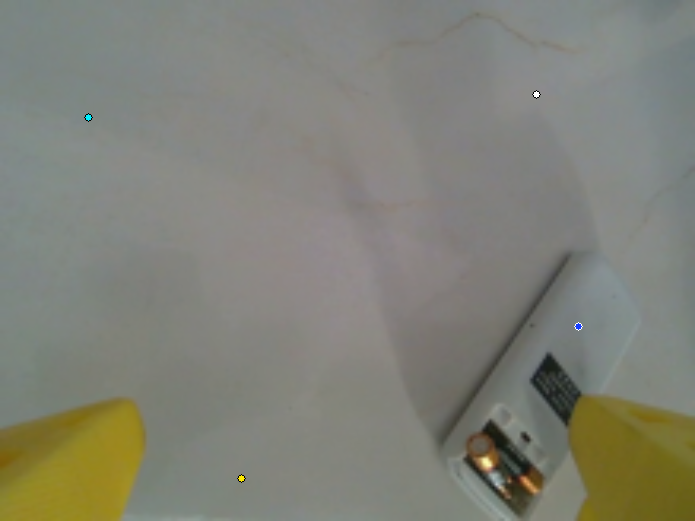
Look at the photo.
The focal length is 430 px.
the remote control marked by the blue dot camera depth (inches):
7.9
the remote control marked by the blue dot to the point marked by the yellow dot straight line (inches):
6.4
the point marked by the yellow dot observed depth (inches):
6.0
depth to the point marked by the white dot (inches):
8.7
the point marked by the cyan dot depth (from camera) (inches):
5.4
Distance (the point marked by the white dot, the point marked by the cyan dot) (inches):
8.1
